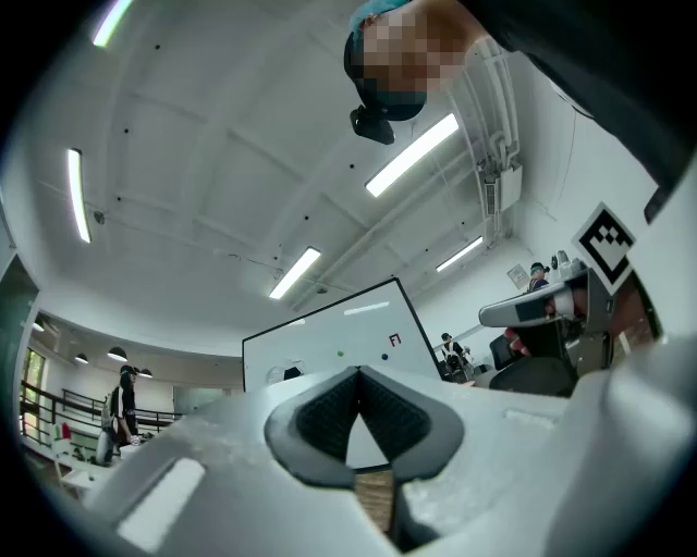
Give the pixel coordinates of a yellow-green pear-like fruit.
Not in view.
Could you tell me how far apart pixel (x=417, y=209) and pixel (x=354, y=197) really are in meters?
About 1.06 metres.
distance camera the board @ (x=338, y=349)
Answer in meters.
About 0.84 metres.
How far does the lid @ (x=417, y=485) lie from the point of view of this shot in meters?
Not in frame.
